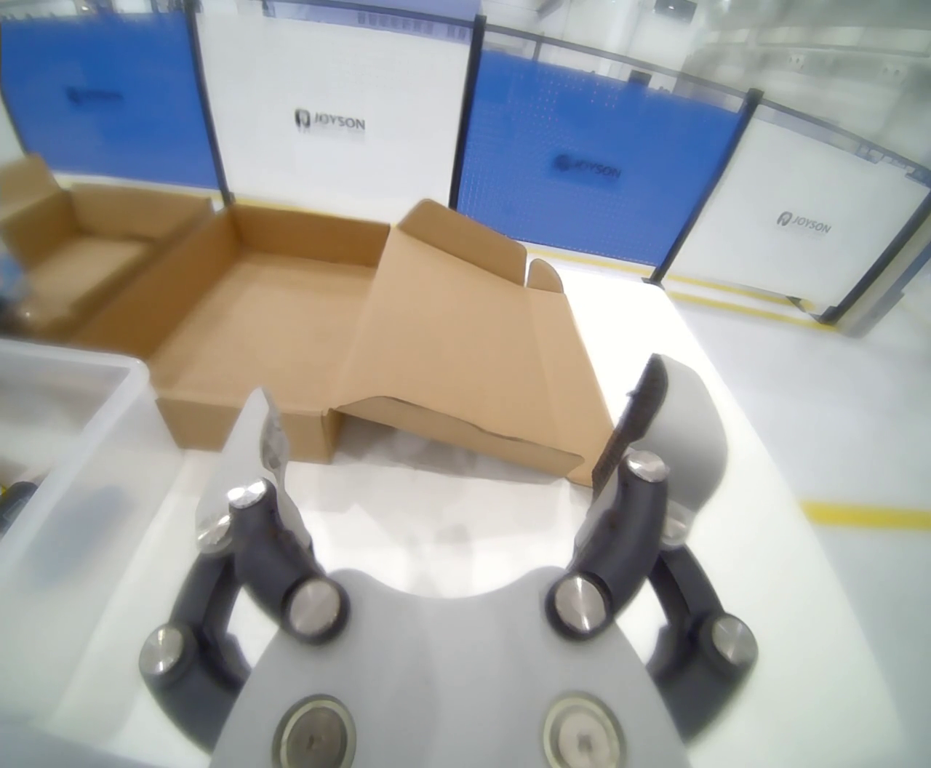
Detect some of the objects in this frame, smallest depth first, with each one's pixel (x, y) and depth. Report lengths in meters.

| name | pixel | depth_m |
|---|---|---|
| open brown cardboard box | [430, 324] | 0.351 |
| white barrier panel | [333, 118] | 1.941 |
| blue barrier panel | [556, 156] | 1.991 |
| white barrier panel | [792, 213] | 2.156 |

